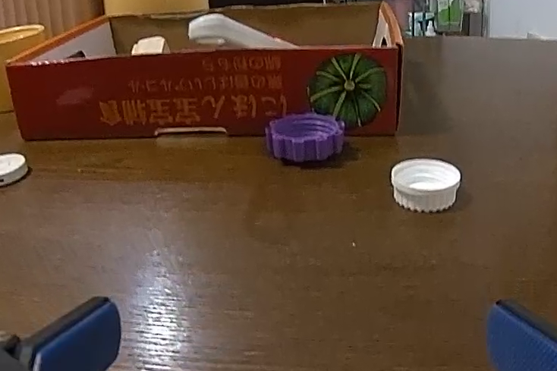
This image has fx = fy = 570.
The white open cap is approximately 0.040 meters in width.
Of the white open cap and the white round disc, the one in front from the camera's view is the white open cap.
